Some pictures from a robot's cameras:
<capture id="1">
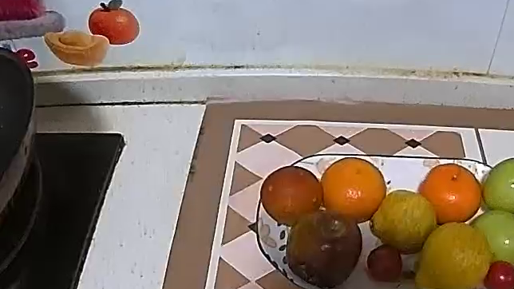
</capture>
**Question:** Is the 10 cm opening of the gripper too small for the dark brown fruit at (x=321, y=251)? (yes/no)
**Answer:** No

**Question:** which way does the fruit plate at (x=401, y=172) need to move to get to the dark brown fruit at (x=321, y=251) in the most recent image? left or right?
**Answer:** Left

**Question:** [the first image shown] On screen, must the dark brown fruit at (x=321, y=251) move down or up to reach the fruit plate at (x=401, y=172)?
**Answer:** Up

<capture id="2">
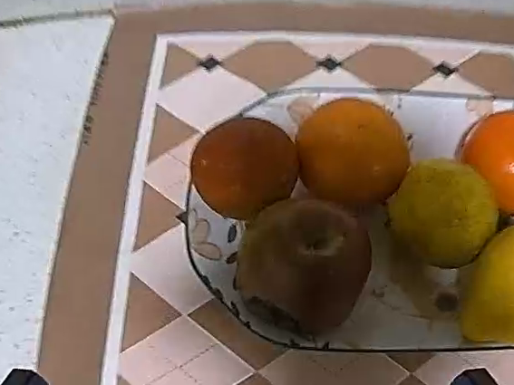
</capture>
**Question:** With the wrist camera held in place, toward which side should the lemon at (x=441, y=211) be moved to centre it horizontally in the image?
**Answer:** Left

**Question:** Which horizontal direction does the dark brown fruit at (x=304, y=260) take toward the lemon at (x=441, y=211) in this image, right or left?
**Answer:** Right

